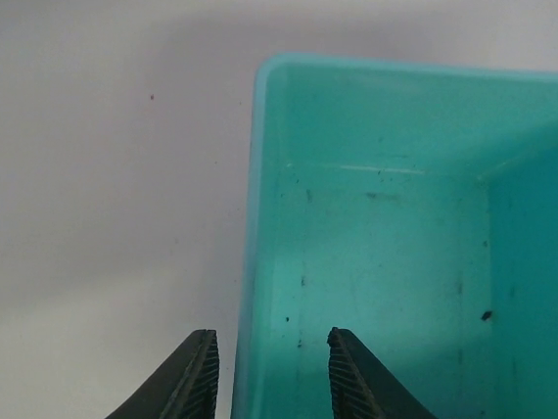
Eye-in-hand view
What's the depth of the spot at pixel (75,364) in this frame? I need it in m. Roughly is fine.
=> roughly 0.15 m
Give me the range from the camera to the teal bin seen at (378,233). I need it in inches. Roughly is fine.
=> roughly 6 in
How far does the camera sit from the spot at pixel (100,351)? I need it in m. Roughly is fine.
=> roughly 0.15 m
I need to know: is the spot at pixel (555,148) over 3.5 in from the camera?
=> yep
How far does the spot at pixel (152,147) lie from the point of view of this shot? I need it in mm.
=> roughly 167 mm
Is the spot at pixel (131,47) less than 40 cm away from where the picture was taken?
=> yep
